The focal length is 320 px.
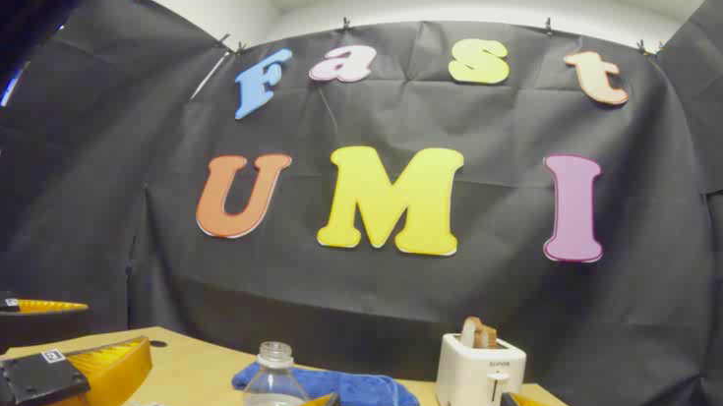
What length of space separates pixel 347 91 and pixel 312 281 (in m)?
0.691

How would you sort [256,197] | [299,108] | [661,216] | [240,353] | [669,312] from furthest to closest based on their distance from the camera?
[299,108], [256,197], [240,353], [661,216], [669,312]

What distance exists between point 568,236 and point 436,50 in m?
0.855

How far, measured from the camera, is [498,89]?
0.858 m

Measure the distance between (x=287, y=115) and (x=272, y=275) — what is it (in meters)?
0.604

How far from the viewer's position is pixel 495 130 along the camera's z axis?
2.604 feet

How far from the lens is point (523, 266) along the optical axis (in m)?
0.620

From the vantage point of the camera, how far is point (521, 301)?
0.599m

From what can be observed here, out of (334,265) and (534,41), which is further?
(534,41)

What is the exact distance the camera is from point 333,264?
76.0 cm

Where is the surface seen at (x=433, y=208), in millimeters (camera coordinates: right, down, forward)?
(172, 14, 744)

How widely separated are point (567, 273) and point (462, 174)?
1.229 ft

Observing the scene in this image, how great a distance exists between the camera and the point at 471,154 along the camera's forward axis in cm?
77.7

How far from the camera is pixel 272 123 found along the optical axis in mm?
1037

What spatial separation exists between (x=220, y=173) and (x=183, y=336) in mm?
601

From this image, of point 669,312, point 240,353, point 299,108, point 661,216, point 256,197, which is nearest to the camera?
point 669,312

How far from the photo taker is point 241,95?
1.183m

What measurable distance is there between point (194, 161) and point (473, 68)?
1.051 m

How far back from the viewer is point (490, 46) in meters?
0.965

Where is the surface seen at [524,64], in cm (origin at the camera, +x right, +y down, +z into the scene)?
(51.2, -57.5, 88.3)

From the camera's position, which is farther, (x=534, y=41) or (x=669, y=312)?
(x=534, y=41)

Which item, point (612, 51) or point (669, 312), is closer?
point (669, 312)

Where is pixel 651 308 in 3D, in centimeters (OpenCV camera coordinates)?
(66.7, 24.7, 45.6)
